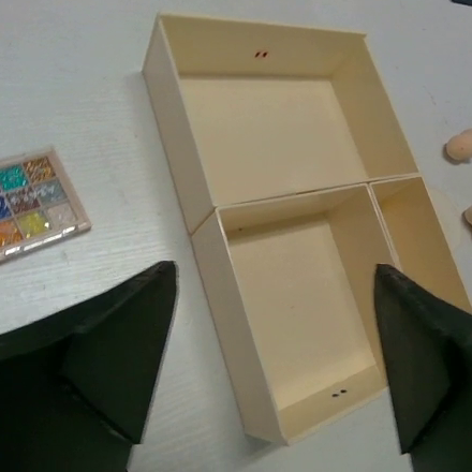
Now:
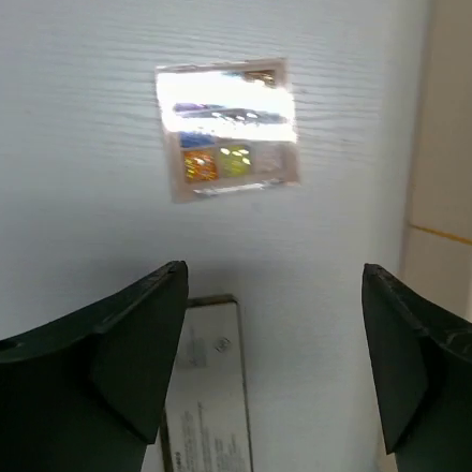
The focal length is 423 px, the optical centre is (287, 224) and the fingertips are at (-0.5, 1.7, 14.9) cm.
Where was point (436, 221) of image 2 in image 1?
[197, 217]
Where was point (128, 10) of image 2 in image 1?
out of view
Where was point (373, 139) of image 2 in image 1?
[141, 184]
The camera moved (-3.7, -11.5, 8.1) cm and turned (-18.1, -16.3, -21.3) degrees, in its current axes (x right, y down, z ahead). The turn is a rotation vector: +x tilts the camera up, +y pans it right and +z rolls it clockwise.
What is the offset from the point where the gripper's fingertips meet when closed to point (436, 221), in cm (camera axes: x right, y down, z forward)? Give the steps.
Same point in image 1: (197, 217)
Lens distortion: small
Without the rotation = (197, 217) rotated by (18.1, 16.3, 21.3) degrees = (350, 70)
Parallax in y = 70 - 221 = -151 px
Pixels from centre = 70 - 224 = -154 px
Depth = (focal length * move down - pixels from centre * move ahead) / parallax = (423 * (-11.5) - (-154) * 8.1) / (-151) = (-4864.5 - (-1247.4)) / (-151) = -3617.1 / (-151) = 24.0 cm
Right of the camera = (x - centre x) * depth / focal length = (436 - 287) * 24.0 / 423 = 8.5 cm
Down from the camera = (y - centre y) * depth / focal length = (221 - 224) * 24.0 / 423 = -0.2 cm
From the fingertips = (right, down, depth) - fingertips = (8.5, -0.2, 24.0) - (-0.5, 1.7, 14.9) = (9.0, -1.9, 9.1) cm
Between the fingers? no
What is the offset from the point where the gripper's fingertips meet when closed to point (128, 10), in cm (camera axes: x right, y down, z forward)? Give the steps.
Same point in image 1: out of view, so can't triangulate
Depth by eye: about 21.6 cm
Right of the camera: about -8.3 cm
Down from the camera: about -11.1 cm
From the fingertips = (right, down, depth) - fingertips = (-8.3, -11.1, 21.6) - (-0.5, 1.7, 14.9) = (-7.8, -12.8, 6.7) cm
Between the fingers? no
